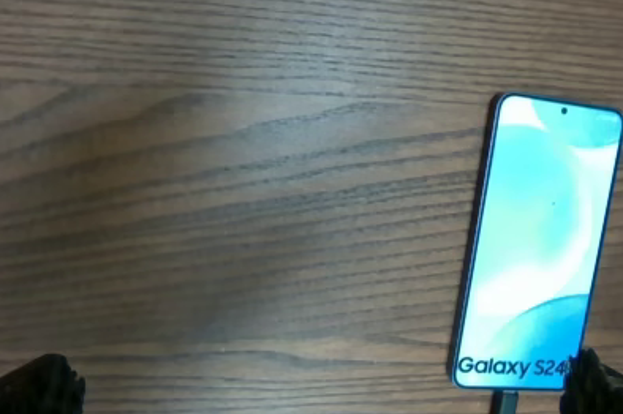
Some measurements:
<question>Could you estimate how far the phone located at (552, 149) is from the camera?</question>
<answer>27 cm</answer>
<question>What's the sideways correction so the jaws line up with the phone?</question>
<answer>Right 12 cm</answer>
